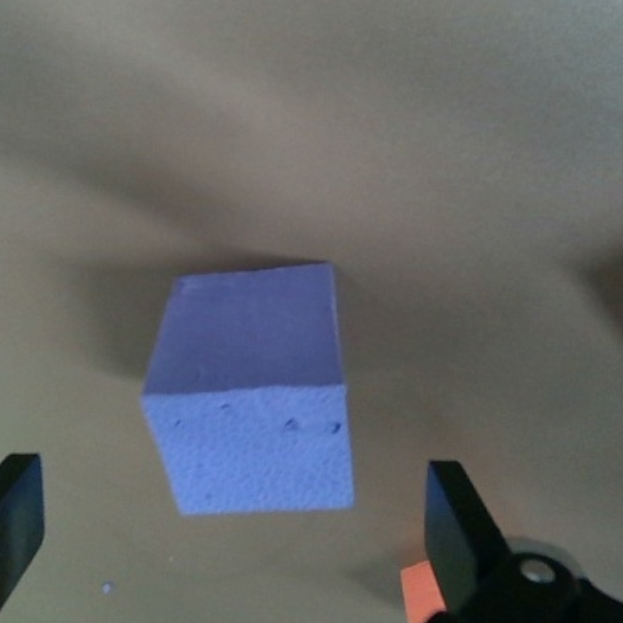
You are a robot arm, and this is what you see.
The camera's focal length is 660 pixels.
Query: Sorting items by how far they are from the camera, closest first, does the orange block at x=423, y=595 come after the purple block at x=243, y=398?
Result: yes
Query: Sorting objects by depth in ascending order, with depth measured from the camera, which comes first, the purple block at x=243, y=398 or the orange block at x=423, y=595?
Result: the purple block
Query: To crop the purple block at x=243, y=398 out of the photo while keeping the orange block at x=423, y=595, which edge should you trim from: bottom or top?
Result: top
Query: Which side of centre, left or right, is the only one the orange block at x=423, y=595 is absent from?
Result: left
